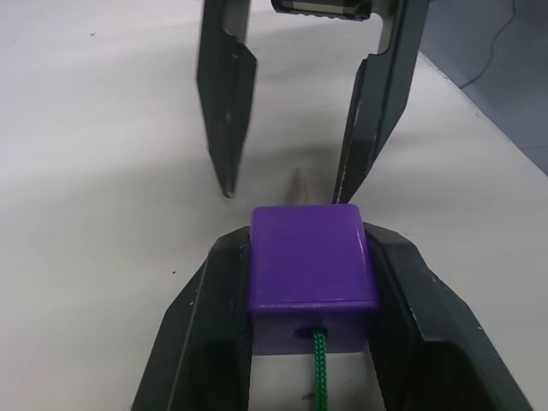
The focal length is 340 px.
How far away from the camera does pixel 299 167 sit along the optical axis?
134 millimetres

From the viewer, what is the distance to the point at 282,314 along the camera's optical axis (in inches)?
2.75

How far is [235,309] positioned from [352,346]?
38 millimetres

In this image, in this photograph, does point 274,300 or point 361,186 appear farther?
point 361,186

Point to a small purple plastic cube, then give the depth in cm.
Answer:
[312, 274], 7.5 cm

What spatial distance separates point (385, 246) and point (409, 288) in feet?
0.047

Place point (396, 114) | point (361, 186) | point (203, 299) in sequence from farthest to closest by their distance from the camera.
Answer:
1. point (361, 186)
2. point (396, 114)
3. point (203, 299)

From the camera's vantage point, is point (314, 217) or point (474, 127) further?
point (474, 127)

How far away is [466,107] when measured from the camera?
15.5cm

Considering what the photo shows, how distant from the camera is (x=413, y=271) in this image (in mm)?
69

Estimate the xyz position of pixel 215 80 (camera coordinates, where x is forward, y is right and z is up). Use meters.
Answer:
(0.107, -0.019, 0.039)

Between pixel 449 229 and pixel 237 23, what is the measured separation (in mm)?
99

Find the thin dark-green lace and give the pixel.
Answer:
[319, 367]

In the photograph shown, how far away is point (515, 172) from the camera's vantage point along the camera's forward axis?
12.8cm

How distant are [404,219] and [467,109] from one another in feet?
0.251

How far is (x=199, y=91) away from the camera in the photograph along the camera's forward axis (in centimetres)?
11.1

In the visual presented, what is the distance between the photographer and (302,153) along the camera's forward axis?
13.8 cm

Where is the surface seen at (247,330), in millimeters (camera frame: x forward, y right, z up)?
(70, -5, -26)

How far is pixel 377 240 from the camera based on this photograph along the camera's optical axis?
0.080m
